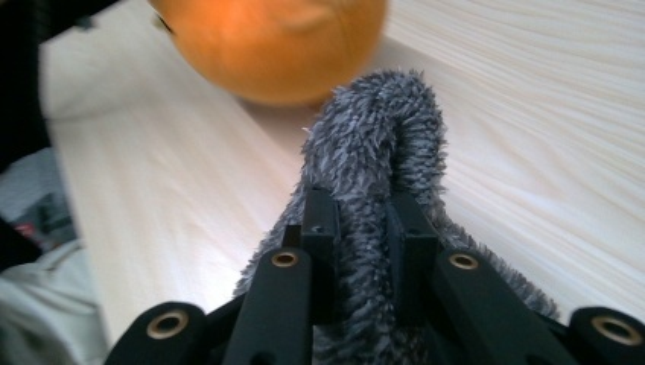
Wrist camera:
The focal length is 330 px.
**Question:** Depth-wise, which is further back, the grey cloth located at (381, 152) or the desk located at (533, 137)?
**Answer:** desk

**Question:** In terms of distance from the camera, by what margin does the spot at (26, 224) exceed the spot at (82, 46)? I need it in centimeters.
**Answer:** 81.6

**Question:** Which is nearer to us in this shot, the spot at (216, 215) or the pumpkin located at (273, 46)?
**Answer:** pumpkin located at (273, 46)

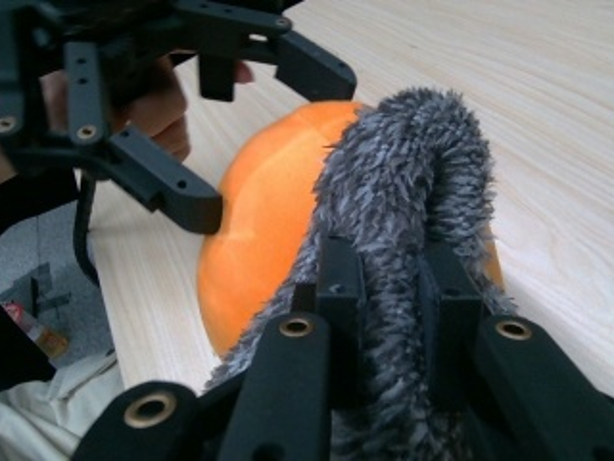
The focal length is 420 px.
**Question:** Depth-wise, which is further back, the orange plush ball located at (259, 231) or the grey furry cloth located at (403, 164)?
**Answer:** orange plush ball

**Question:** In terms of distance from the camera, by what margin does the spot at (62, 25) exceed the spot at (455, 256)? I need it in centimeters.
**Answer:** 8.0

**Question:** Which is nearer to us in this shot, the spot at (597, 269) or the spot at (488, 87)?
**Answer:** spot at (597, 269)

